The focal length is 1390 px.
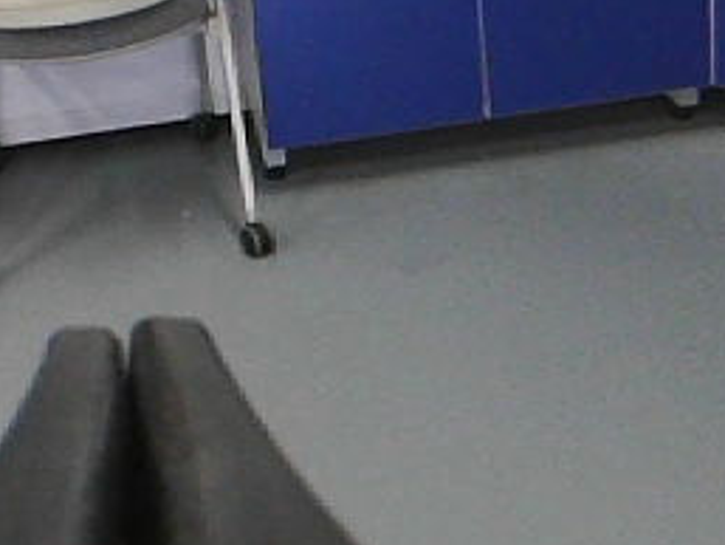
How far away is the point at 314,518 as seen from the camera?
0.090 meters

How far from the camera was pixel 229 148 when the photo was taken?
266.1 centimetres

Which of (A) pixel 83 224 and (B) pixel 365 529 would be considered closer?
(B) pixel 365 529

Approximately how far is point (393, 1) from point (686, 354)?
781 mm

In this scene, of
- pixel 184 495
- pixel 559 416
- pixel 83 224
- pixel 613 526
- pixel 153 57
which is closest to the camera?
pixel 184 495

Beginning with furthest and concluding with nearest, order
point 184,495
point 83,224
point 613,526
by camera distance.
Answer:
point 83,224 > point 613,526 > point 184,495

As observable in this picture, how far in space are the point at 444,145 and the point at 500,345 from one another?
66.3 centimetres

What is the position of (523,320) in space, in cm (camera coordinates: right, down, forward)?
(21.8, 6.3, 204.3)

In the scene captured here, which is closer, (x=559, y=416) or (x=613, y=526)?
(x=613, y=526)

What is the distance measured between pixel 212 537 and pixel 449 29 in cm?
237.1

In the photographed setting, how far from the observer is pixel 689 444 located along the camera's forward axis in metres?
1.781

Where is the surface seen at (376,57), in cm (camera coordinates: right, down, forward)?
(2.8, -36.6, 241.1)

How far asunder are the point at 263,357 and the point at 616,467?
19.77 inches

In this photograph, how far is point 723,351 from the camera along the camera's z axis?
194.5 centimetres

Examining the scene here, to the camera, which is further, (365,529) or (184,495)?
(365,529)

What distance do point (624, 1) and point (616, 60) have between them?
10.8cm

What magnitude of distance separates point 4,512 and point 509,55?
2.414 m

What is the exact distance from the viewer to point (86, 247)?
234.5 cm

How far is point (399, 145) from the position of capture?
258.9 centimetres

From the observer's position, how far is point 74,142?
2746 mm

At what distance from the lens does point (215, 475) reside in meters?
0.092

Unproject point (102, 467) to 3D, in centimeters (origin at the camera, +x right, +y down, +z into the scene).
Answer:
(-1.7, 1.3, 9.2)

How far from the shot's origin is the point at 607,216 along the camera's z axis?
228.5 centimetres
